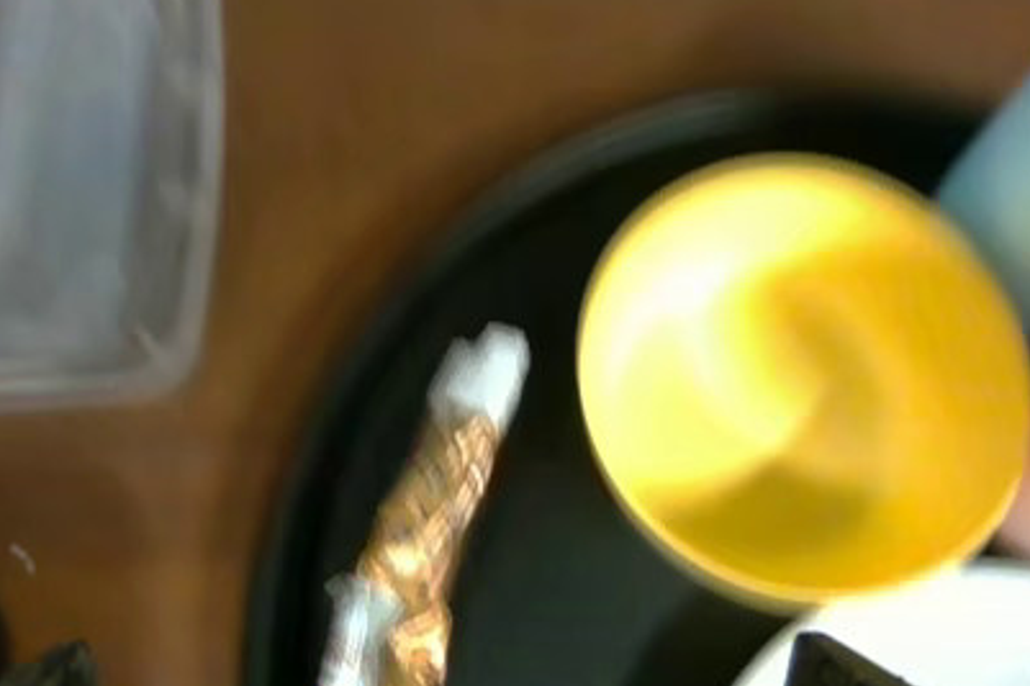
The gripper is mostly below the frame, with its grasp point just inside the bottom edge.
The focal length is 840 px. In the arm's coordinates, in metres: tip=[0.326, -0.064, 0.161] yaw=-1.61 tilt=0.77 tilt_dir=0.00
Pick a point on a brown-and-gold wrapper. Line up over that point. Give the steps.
Brown-and-gold wrapper: at (409, 605)
Spot straight below the gripper: (460, 667)
Gap right in the image ≈ -0.014 m
Gap up in the image ≈ 0.016 m
Image right, in the arm's axes = (cos(yaw), sin(yaw)) = (cos(-1.61), sin(-1.61)) = (-0.039, -0.999)
Image up, in the arm's axes = (-sin(yaw), cos(yaw)) = (0.999, -0.039)
Move = gap right · image right + gap up · image up = -0.014 · (-0.039, -0.999) + 0.016 · (0.999, -0.039) = (0.017, 0.013) m
Goal = tip + move = (0.326, -0.064) + (0.017, 0.013) = (0.343, -0.051) m
Distance to move = √(0.017² + 0.013²) = 0.021 m
Lined up before the move (within 0.02 m)? 0.021 ≥ 0.02, so no
